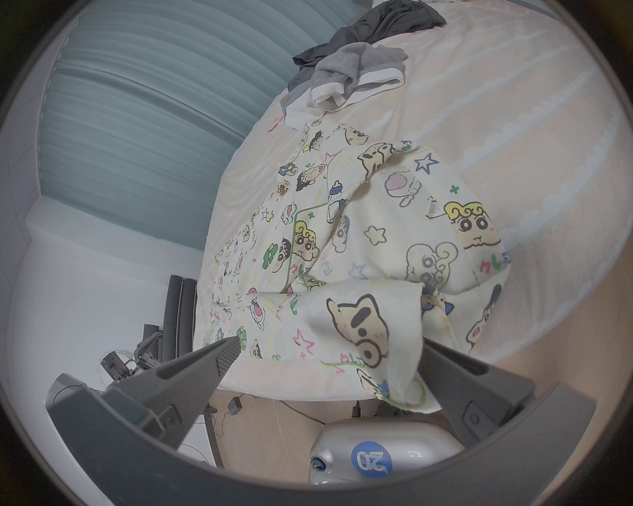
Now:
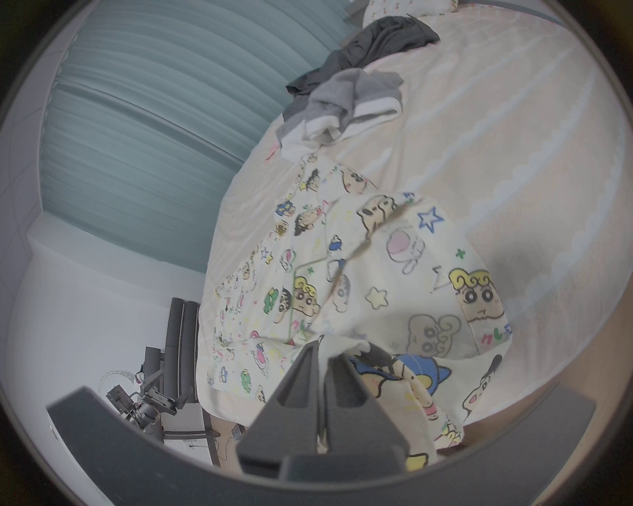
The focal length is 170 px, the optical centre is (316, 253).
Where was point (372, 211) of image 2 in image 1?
[372, 155]
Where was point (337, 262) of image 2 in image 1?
[338, 203]
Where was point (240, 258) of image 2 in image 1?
[240, 223]
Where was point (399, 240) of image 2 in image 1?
[396, 180]
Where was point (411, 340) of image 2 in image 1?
[410, 272]
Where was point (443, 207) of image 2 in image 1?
[439, 153]
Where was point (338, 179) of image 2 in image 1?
[341, 135]
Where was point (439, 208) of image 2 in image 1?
[435, 153]
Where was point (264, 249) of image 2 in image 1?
[265, 210]
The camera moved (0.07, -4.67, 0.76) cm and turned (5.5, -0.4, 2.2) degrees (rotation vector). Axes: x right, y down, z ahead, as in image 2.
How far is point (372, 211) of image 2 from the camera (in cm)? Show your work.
Match in image 1: (372, 155)
Lens distortion: too large to triangulate
Depth ≈ 15.7 cm
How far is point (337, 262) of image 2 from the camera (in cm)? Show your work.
Match in image 1: (338, 203)
Lens distortion: small
Corrected for the turn = (338, 203) rotated by (-5.5, 0.4, -2.2) degrees = (337, 219)
Disparity in y = 219 - 262 = -43 px
Pixels from centre = 219 - 253 = -34 px
Depth = (focal length * move down - pixels from centre * move ahead) / disparity = (170 * (-4.67) - (-34) * 0.76) / (-43) = (-793.9 - (-25.84)) / (-43) = -768.06 / (-43) = 17.9 cm
